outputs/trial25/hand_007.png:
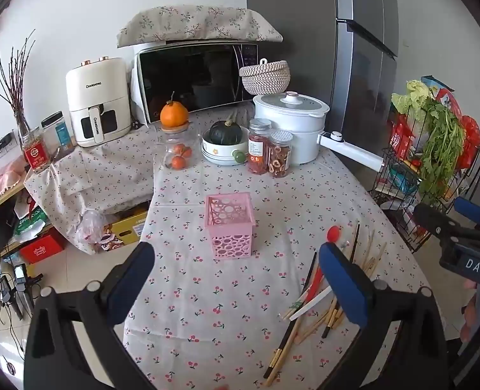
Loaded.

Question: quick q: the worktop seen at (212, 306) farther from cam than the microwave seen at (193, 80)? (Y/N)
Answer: N

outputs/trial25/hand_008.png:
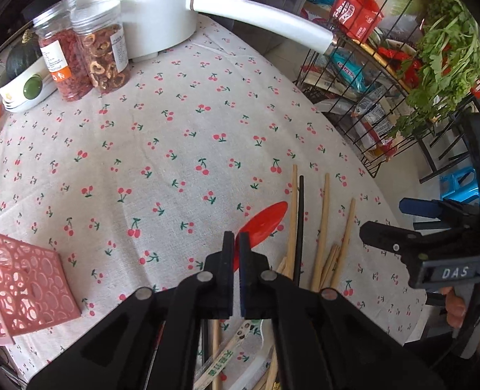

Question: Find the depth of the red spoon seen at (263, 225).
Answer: approximately 129 mm

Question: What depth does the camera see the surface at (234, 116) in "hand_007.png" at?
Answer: approximately 785 mm

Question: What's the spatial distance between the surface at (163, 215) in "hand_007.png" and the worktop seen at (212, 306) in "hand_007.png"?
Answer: approximately 240 mm

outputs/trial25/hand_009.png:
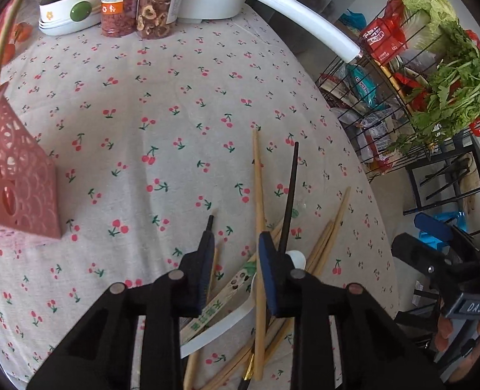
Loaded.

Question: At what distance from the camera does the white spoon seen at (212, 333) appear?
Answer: approximately 102 mm

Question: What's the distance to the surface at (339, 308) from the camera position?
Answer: approximately 64 mm

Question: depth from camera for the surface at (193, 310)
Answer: approximately 66 mm

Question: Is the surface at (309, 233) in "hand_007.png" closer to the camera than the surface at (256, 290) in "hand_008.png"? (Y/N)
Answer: N

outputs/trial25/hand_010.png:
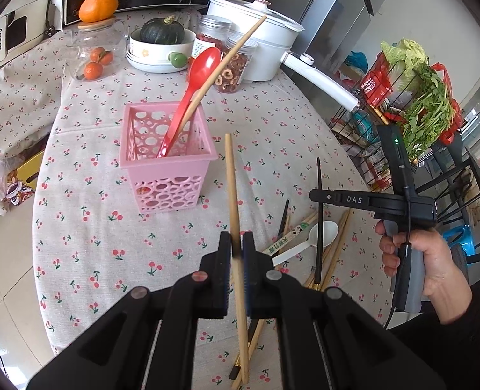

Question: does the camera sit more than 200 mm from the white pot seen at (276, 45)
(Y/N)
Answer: Y

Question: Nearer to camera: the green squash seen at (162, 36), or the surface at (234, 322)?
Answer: the surface at (234, 322)

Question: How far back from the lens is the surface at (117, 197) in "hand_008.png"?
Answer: approximately 156 mm

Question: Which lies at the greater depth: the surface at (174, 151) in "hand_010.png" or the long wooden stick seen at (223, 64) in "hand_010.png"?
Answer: the surface at (174, 151) in "hand_010.png"

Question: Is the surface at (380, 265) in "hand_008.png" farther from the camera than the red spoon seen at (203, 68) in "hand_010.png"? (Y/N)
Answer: Y

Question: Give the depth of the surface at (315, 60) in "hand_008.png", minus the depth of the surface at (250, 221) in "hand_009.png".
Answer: 185 mm

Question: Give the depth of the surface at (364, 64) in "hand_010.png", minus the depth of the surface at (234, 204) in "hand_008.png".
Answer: 1508 mm

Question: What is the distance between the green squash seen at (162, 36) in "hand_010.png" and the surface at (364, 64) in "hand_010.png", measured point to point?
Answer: approximately 2600 mm

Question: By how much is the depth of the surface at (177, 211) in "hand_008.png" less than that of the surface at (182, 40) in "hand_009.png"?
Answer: 36 mm

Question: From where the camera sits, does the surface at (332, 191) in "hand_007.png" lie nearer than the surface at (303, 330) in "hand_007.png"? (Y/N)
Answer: N

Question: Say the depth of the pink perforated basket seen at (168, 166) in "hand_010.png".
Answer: approximately 144 mm

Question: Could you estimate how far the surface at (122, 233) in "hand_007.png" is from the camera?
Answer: approximately 670 mm

